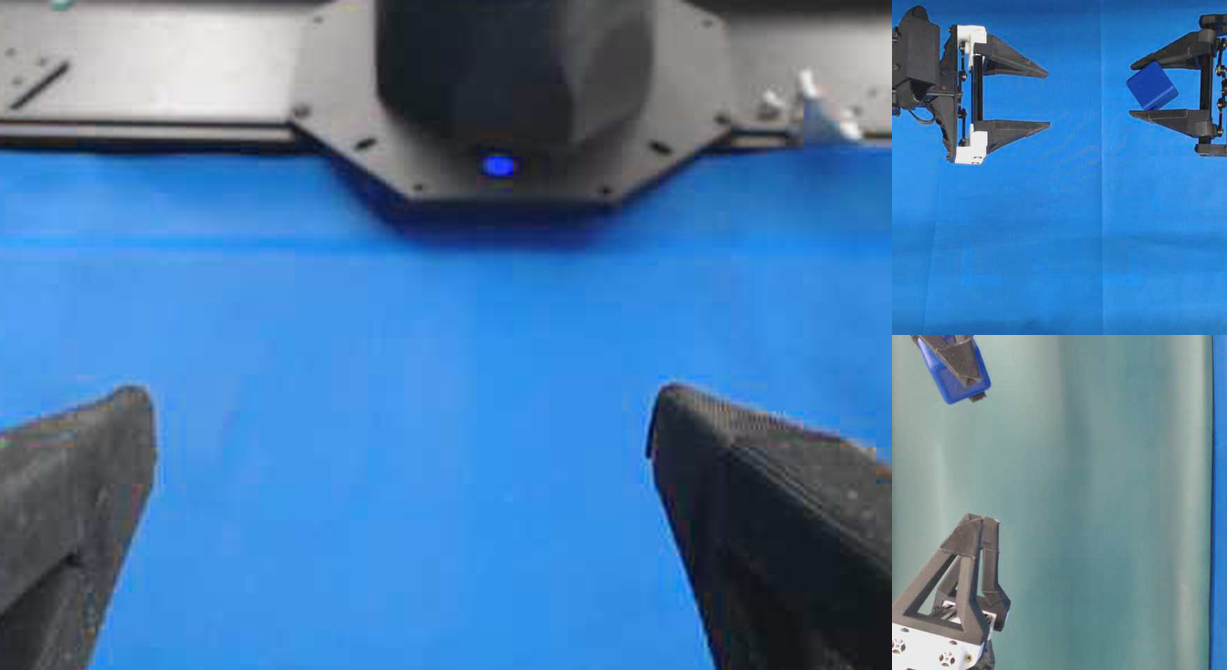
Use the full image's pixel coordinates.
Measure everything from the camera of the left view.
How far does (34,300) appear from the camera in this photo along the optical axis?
0.58 metres

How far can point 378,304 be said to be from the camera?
577 millimetres

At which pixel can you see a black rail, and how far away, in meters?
(21, 55), 0.711 meters

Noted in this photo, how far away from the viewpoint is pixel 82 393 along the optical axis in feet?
1.78

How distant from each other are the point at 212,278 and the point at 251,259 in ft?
0.06

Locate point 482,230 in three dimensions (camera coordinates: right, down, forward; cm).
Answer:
(1.5, -4.4, 60.7)

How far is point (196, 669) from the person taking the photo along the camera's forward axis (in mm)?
458

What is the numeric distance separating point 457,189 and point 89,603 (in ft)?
1.52

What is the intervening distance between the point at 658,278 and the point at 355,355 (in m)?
0.13

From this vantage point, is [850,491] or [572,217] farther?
[572,217]

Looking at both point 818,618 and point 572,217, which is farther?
point 572,217

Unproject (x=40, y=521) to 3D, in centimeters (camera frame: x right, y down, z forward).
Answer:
(-3.7, 1.7, 12.8)

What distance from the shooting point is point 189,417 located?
0.53 metres

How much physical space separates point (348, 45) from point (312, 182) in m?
0.08

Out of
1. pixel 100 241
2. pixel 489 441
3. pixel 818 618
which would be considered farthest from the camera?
pixel 100 241

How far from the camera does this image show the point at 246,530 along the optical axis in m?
0.50

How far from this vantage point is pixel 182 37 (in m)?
0.72

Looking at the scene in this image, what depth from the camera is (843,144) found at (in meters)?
0.63
